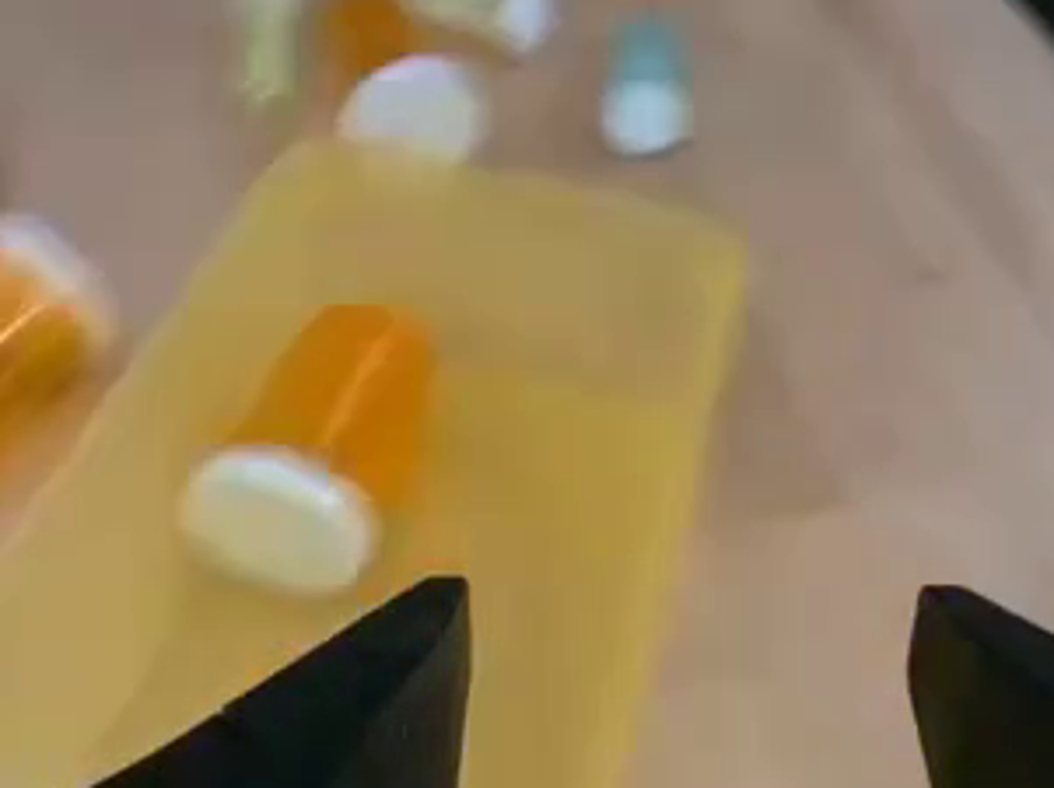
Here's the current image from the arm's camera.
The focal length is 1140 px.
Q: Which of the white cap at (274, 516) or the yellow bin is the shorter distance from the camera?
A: The white cap
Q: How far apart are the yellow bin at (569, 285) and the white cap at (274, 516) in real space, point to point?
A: 4.1 in
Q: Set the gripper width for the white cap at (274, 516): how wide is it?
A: 1.8 in
